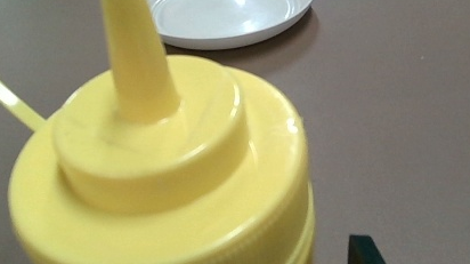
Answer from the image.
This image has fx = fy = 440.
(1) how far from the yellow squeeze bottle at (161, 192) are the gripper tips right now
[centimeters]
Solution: 8.3 centimeters
